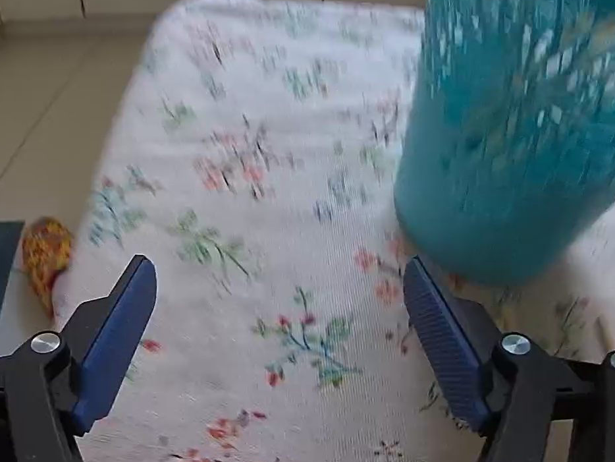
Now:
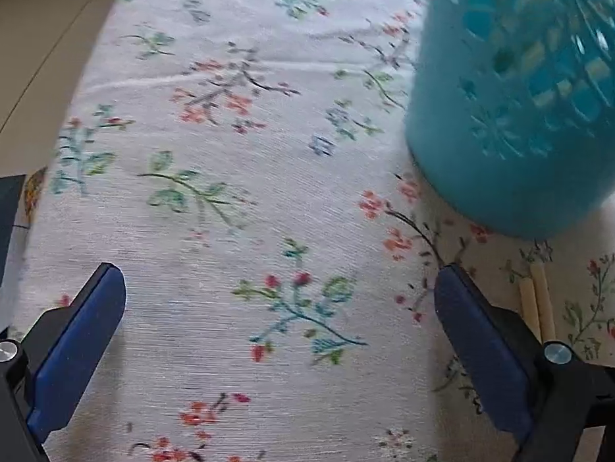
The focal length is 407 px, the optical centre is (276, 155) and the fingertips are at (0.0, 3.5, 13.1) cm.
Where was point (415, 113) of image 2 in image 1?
[401, 181]
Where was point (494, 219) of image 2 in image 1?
[469, 270]
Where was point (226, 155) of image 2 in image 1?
[242, 216]
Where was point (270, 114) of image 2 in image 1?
[279, 181]
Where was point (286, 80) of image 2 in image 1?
[292, 152]
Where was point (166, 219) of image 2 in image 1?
[193, 268]
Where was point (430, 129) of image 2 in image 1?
[414, 193]
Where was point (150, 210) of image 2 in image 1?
[179, 260]
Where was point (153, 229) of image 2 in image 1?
[182, 277]
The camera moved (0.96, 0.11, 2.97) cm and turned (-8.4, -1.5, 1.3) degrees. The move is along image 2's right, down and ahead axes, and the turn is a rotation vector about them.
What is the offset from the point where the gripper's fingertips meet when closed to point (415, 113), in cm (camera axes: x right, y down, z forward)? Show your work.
Match in image 1: (401, 181)
Lens distortion: small
Corrected for the turn = (401, 181) rotated by (8.4, 1.5, -1.3) degrees = (413, 118)
Disparity in y = 118 - 113 = 5 px, too small to triangulate
Depth: about 15.7 cm
Right of the camera: about 5.6 cm
Down from the camera: about -1.7 cm
From the fingertips = (right, down, depth) - fingertips = (5.6, -1.7, 15.7) - (0.0, 3.5, 13.1) = (5.6, -5.2, 2.6) cm
Between the fingers? no
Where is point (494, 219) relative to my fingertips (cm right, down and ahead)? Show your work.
Match in image 1: (469, 270)
Lens distortion: large, but it has little effect on this depth
Corrected for the turn = (469, 270) rotated by (8.4, 1.5, -1.3) degrees = (478, 204)
Disparity in x = 478 - 494 = -16 px
Pixels from centre = 478 - 276 = 202 px
Depth = (focal length * move right - pixels from centre * move ahead) / disparity = (407 * 0.96 - 202 * 2.97) / (-16) = (390.72 - 599.94) / (-16) = -209.22 / (-16) = 13.1 cm
Right of the camera: about 7.9 cm
Down from the camera: about 2.3 cm
From the fingertips = (right, down, depth) - fingertips = (7.9, 2.3, 13.1) - (0.0, 3.5, 13.1) = (7.9, -1.2, 0.0) cm
Between the fingers? no
